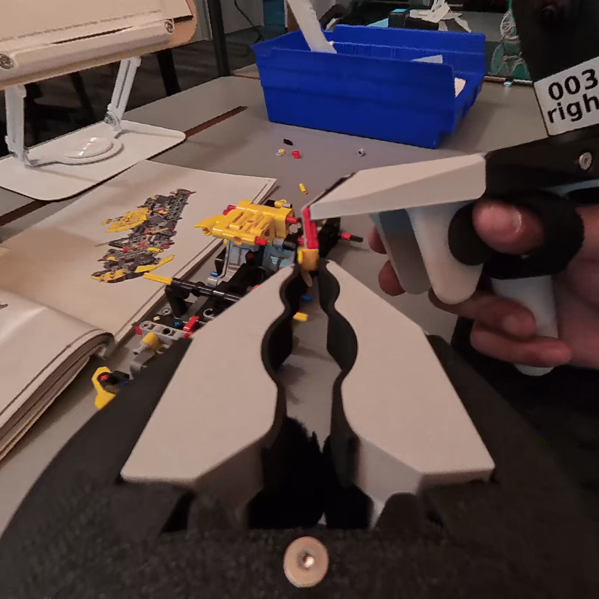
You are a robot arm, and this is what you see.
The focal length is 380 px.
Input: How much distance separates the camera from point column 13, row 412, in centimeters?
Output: Around 22.0 cm.
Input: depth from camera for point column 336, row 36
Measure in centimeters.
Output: The depth is 65.3 cm.
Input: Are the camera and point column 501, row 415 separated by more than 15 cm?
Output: No
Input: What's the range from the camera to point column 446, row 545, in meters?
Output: Roughly 0.051 m.
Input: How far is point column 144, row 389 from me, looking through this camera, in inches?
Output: The depth is 3.2 in.
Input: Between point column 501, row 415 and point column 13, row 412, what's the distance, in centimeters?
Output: 25.1 cm or so.
